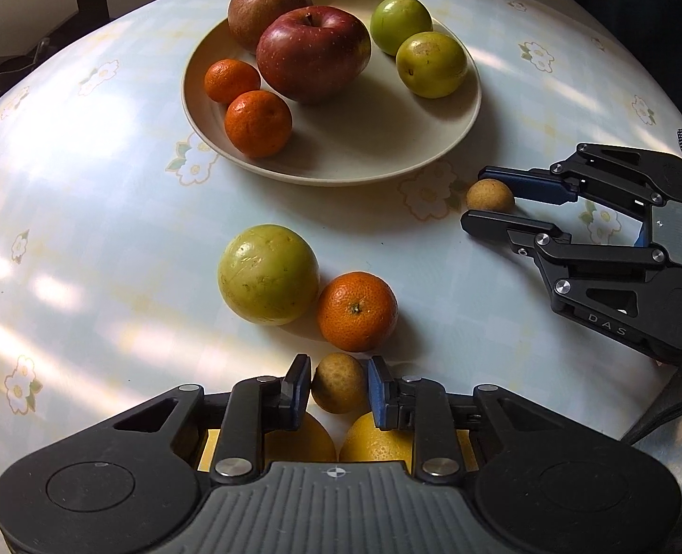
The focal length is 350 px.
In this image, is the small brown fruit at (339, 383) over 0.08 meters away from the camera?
Yes

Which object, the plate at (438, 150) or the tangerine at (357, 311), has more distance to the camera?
The plate

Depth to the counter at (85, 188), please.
0.177 meters

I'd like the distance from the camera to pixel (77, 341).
0.155 meters

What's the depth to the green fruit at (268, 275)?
0.132 meters

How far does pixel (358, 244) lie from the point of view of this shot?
0.175 meters

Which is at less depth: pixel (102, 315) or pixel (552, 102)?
Pixel (102, 315)

